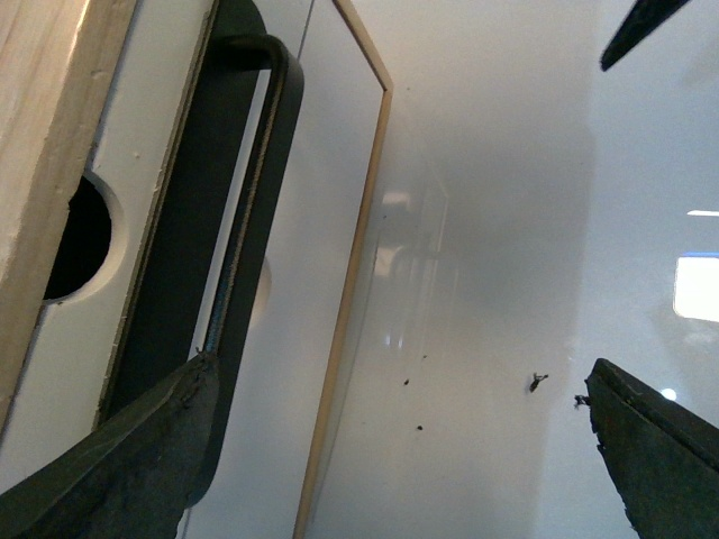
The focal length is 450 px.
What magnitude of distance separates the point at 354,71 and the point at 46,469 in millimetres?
261

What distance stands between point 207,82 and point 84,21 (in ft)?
0.133

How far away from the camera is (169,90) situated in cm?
14.7

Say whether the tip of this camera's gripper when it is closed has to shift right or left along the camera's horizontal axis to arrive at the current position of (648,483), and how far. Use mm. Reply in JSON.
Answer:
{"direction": "right", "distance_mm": 44}

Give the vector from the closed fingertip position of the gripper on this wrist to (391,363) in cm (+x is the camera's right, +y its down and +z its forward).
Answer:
(1.2, 3.5, 18.9)

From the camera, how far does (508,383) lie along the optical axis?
26.2 cm

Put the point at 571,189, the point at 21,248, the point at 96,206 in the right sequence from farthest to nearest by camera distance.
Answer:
the point at 571,189
the point at 96,206
the point at 21,248

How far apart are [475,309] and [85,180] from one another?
21.7 cm

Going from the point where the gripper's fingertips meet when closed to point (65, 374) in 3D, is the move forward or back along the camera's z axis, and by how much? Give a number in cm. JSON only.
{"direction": "forward", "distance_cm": 2.7}

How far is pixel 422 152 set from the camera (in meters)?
0.317

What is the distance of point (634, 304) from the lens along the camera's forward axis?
0.808 feet

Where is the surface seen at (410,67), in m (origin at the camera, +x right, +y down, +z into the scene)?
(0.039, -0.157, 0.337)

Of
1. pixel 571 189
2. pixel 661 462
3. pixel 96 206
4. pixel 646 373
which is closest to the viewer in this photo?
pixel 661 462

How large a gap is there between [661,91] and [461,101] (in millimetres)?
120

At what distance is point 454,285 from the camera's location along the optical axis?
28.7 cm

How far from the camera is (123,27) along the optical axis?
0.130 metres

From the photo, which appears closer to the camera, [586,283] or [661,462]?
[661,462]

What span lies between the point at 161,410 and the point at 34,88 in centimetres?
10.6

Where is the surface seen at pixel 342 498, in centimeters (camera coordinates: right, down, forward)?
(-1.1, 14.1, 28.4)

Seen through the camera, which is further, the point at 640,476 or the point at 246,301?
the point at 246,301

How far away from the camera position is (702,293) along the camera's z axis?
0.236 meters

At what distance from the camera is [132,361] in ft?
0.467

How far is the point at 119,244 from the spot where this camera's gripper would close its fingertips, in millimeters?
99

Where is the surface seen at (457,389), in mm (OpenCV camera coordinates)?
(60, 69, 272)

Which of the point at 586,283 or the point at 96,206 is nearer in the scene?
the point at 96,206

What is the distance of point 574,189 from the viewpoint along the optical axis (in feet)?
0.895

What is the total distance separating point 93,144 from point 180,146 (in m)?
0.028
